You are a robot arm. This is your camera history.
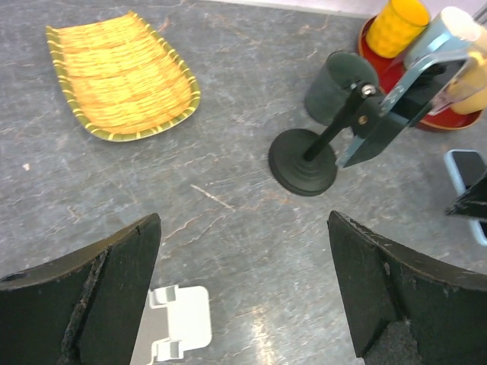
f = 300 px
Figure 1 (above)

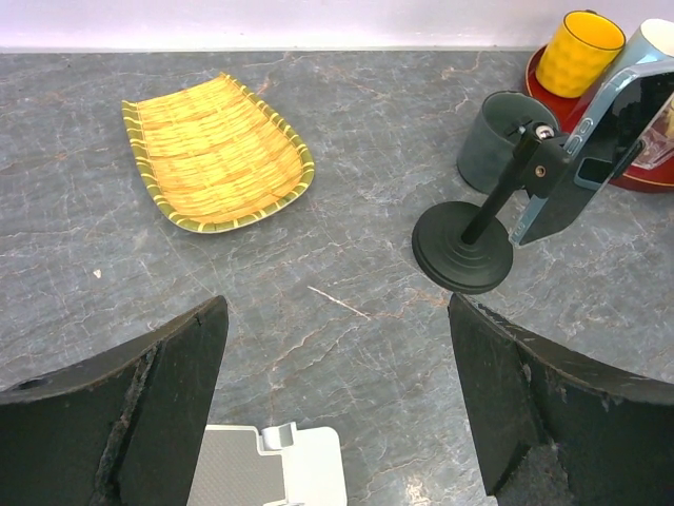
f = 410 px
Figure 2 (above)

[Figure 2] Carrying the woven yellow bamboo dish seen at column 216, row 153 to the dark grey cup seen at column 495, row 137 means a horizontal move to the right in the frame.
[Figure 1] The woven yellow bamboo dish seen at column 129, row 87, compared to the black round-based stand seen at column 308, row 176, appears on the left side in the image.
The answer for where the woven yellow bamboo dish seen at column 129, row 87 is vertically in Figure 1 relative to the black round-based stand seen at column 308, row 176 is up.
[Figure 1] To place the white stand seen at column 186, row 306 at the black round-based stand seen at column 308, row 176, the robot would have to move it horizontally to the right in the image.
